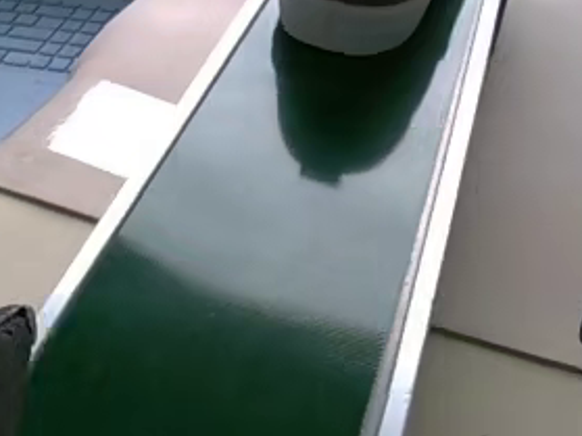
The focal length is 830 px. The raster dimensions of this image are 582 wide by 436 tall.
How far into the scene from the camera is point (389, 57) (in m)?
0.30

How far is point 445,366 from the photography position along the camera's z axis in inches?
10.44

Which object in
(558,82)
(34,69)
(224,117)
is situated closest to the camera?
(224,117)

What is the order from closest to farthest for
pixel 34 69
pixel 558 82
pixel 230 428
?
1. pixel 230 428
2. pixel 558 82
3. pixel 34 69

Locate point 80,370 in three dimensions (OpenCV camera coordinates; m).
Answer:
(-0.051, 0.036, 0.192)

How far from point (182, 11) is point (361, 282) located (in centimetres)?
28.4

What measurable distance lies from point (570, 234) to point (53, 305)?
204 millimetres

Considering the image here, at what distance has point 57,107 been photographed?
38.7 cm

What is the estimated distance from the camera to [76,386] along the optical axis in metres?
0.19

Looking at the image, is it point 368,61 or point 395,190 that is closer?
point 395,190

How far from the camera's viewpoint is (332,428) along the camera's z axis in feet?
0.59

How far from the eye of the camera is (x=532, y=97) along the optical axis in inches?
15.65

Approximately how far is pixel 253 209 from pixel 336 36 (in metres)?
0.08

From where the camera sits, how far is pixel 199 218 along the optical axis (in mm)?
234

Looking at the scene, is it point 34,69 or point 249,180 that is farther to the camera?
point 34,69

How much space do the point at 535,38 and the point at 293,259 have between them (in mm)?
277

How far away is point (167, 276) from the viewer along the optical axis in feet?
0.71

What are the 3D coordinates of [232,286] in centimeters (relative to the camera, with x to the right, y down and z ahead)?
(-1.5, 1.8, 21.2)

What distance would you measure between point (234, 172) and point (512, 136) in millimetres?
168

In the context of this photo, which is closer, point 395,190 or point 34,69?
point 395,190

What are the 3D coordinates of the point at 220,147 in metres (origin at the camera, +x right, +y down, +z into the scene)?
(-0.023, -0.022, 0.262)

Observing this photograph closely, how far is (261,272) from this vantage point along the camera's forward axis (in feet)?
0.71

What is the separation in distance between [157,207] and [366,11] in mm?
102
